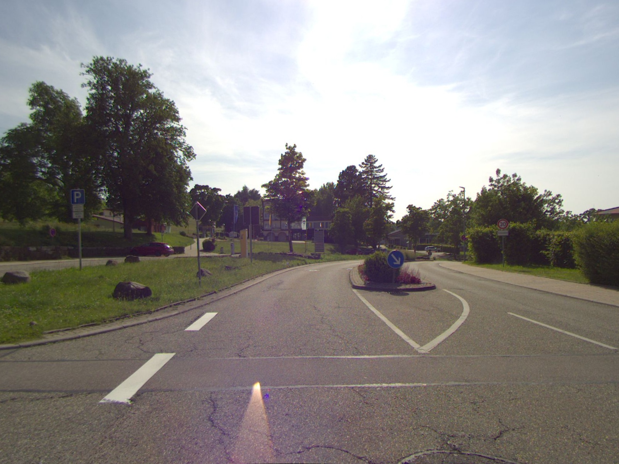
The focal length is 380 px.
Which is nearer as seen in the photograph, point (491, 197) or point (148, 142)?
point (491, 197)

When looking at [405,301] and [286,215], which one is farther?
[286,215]

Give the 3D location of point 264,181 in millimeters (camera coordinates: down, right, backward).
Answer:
(-4409, -4169, -34663)

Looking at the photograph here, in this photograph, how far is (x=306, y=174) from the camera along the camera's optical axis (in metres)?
37.4

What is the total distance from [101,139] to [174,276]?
32.0 m

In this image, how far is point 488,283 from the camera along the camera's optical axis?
14014mm

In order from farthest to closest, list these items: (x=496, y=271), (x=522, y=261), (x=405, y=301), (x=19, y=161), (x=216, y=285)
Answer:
(x=19, y=161) → (x=522, y=261) → (x=496, y=271) → (x=216, y=285) → (x=405, y=301)

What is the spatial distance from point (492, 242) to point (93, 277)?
30348 millimetres

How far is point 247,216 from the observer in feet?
69.9

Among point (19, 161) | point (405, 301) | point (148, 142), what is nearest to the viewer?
point (405, 301)

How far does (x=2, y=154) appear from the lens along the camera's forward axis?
56213 mm

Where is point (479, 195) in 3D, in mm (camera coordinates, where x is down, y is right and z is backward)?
(-3513, 16954, -39050)

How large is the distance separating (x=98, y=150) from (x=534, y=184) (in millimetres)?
42771

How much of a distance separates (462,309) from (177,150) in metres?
44.6

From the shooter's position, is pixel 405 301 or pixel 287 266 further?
pixel 287 266

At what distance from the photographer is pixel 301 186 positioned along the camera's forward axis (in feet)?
120

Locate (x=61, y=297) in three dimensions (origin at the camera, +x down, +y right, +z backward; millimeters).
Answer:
(1239, -4876, -7259)

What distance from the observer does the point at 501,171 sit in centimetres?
3768

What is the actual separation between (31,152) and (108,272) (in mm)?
61734

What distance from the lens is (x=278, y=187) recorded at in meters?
34.8

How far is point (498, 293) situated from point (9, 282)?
41.3ft

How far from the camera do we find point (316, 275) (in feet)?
52.0

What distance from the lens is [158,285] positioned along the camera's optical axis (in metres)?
9.48
